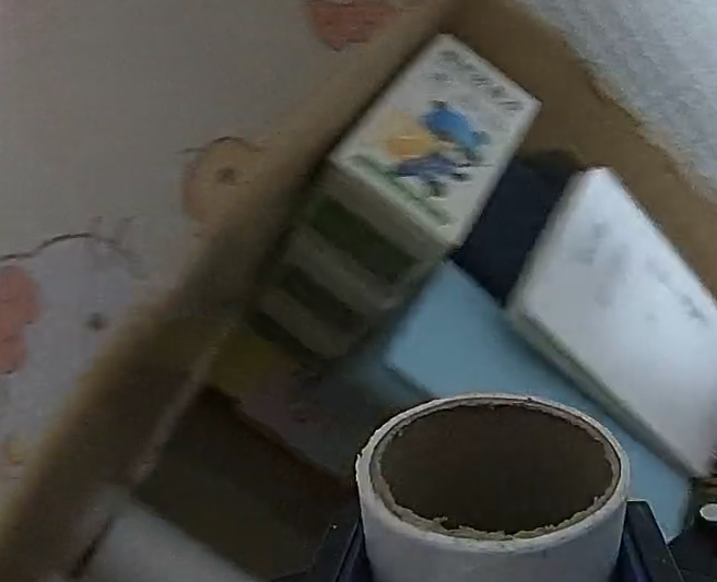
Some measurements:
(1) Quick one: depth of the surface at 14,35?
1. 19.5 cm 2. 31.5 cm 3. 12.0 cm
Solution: 2
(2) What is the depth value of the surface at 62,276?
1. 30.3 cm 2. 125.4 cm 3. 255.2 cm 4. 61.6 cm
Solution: 1
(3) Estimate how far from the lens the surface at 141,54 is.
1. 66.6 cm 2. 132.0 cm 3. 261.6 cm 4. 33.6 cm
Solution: 4
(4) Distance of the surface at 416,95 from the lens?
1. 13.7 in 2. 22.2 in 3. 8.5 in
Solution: 3
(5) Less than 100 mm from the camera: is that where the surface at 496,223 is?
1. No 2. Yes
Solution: 1
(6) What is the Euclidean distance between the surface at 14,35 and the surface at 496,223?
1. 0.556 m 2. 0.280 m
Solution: 2
